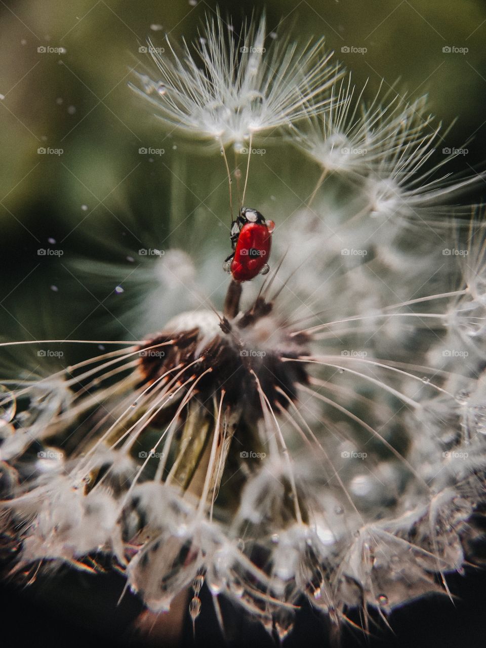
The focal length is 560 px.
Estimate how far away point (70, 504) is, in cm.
3.8
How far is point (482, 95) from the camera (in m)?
0.039
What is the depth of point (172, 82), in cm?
3.8
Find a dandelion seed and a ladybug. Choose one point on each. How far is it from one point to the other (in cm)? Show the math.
Dandelion seed: pixel (237, 84), depth ≈ 3.8 cm
Ladybug: pixel (249, 245), depth ≈ 3.7 cm
Difference in the image plane ≈ 1.1 cm
Depth difference = 3.8 − 3.7 = 0.1 cm
Distance = √(difference in the image plane² + depth difference²) = √(1.1² + 0.1²) = 1.1 cm
